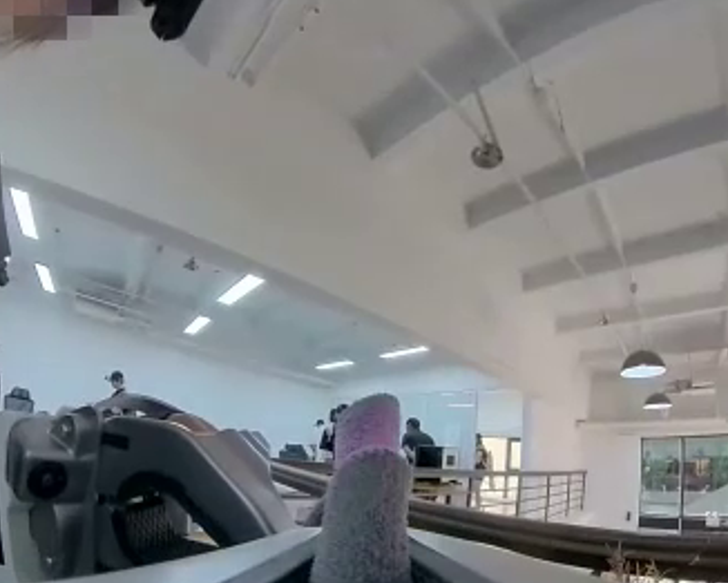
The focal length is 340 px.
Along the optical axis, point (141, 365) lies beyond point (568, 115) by 10 ft.
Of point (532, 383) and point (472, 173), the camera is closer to point (472, 173).
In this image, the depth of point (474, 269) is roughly 13 ft.
